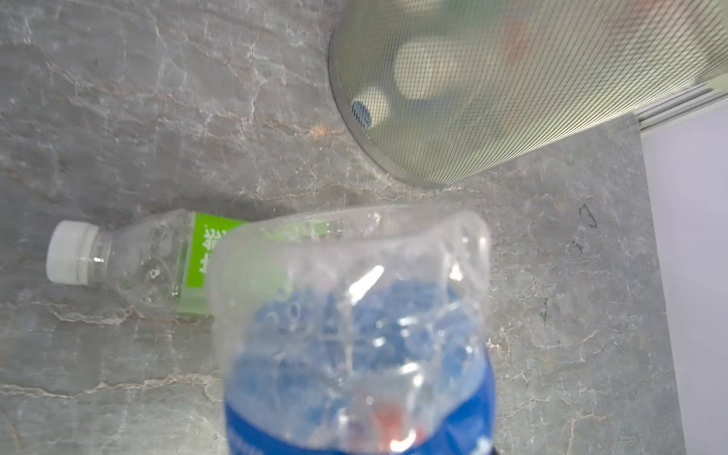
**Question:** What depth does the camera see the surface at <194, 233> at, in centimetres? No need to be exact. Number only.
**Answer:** 20

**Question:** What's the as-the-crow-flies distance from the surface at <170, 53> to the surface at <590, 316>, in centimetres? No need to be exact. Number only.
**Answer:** 57

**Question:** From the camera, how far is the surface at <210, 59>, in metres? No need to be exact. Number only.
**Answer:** 0.29

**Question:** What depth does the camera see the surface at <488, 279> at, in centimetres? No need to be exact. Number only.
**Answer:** 40

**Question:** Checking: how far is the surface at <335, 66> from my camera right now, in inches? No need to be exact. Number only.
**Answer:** 13

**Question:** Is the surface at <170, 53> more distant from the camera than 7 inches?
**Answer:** Yes.

